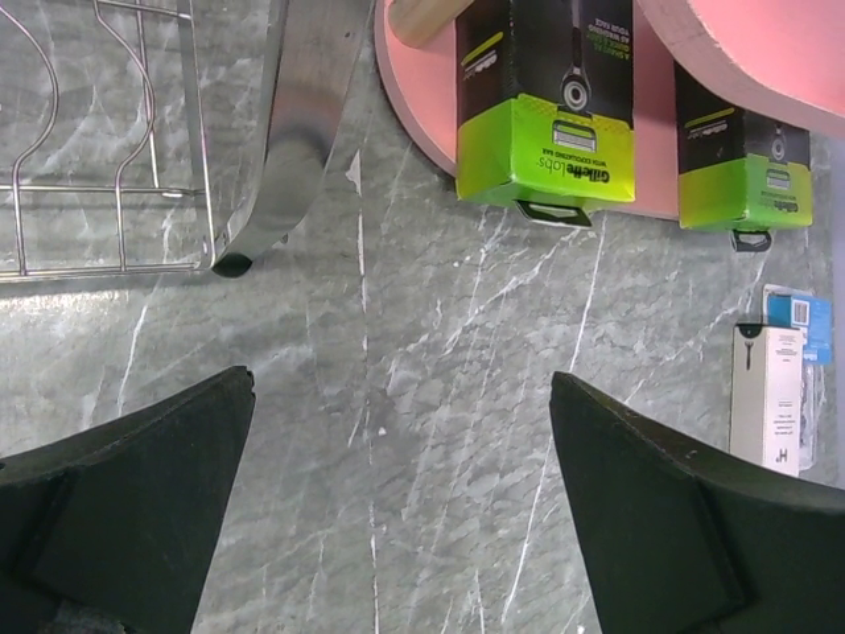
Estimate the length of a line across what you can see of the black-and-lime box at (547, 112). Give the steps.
Physical size ~ 10.7 cm
Edges: (458, 112), (631, 112)
Size in pixels = 631 - 458 = 173 px
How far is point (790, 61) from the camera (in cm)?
18.9
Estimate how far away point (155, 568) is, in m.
0.096
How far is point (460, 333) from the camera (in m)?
0.353
